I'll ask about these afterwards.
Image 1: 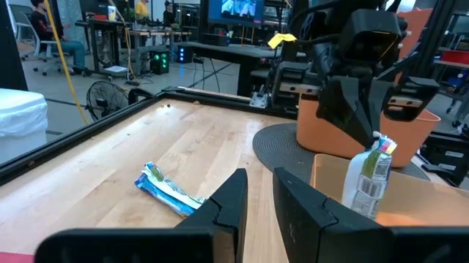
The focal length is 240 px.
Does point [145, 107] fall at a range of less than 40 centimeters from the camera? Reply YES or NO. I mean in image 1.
NO
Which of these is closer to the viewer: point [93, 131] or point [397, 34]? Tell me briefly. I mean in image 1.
The nearer one is point [397, 34].
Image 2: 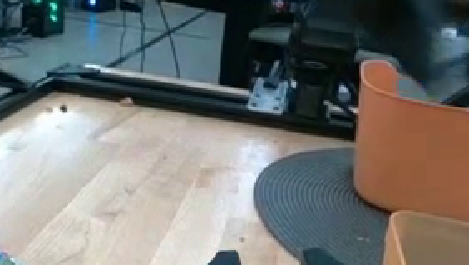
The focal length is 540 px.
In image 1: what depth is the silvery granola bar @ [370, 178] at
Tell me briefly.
19.8 centimeters, roughly.
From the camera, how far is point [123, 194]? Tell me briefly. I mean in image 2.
About 49.6 centimeters from the camera.
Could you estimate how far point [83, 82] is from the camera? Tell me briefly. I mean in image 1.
Point [83, 82] sits about 335.9 centimeters away.
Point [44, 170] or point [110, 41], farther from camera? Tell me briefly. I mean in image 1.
It's point [110, 41].
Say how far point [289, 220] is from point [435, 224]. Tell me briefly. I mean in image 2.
Approximately 14.6 centimeters.
